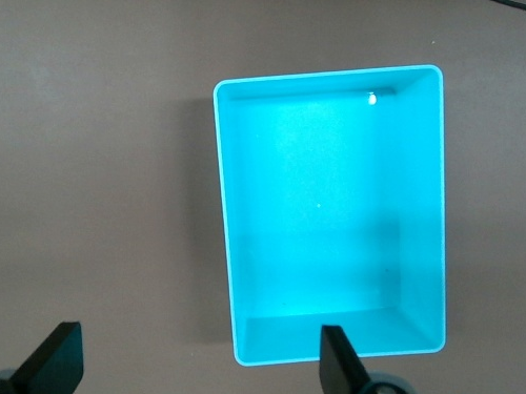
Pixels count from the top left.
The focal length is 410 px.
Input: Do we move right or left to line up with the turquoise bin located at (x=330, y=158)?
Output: Right
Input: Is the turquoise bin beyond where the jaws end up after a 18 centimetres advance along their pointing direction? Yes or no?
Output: Yes
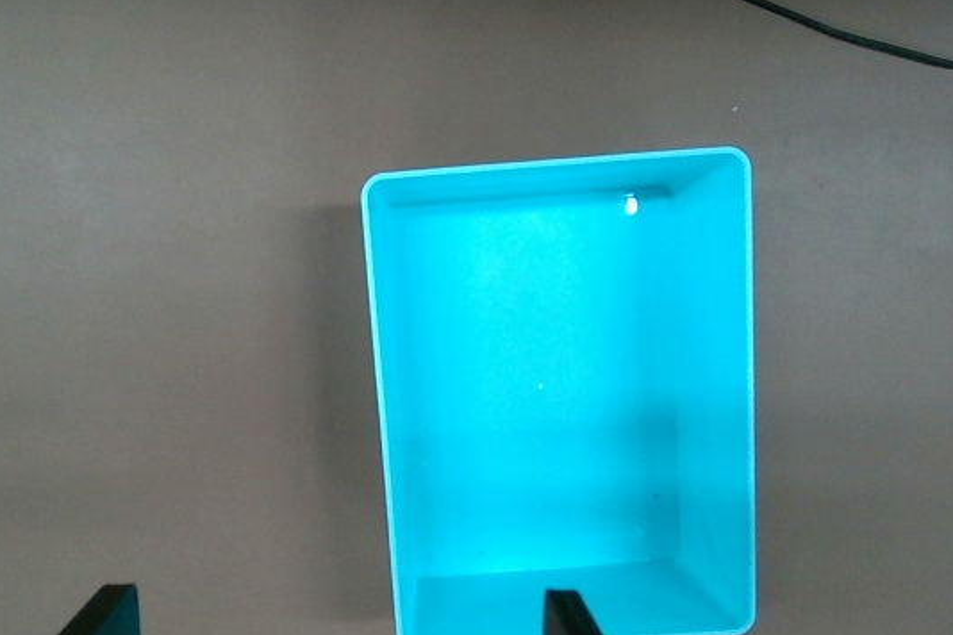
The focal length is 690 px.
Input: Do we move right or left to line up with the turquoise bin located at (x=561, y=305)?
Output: Right
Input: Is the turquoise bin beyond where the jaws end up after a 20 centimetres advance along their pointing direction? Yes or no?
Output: Yes
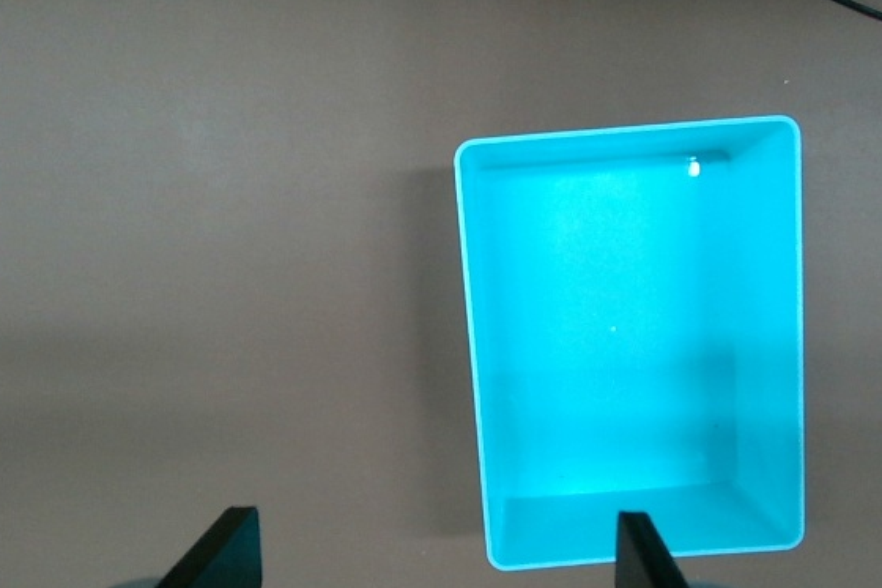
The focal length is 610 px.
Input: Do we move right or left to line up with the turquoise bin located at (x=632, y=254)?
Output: Right
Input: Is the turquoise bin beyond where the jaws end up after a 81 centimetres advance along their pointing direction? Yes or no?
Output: No
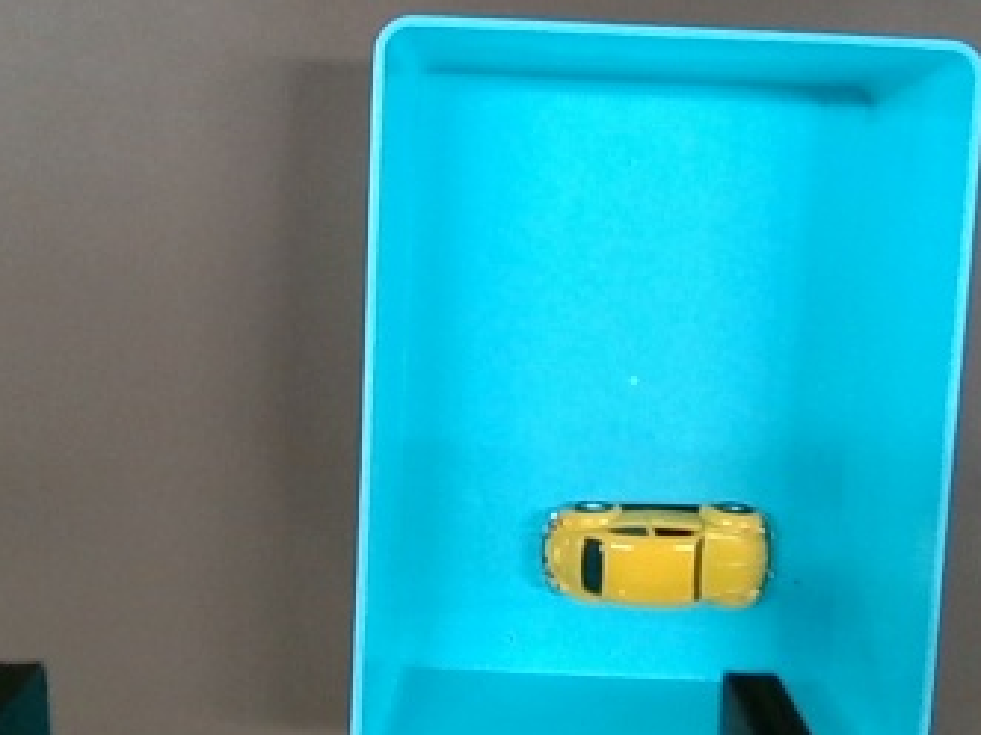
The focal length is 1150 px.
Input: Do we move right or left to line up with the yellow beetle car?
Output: Right
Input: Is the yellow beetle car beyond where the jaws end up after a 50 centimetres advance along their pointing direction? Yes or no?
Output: No
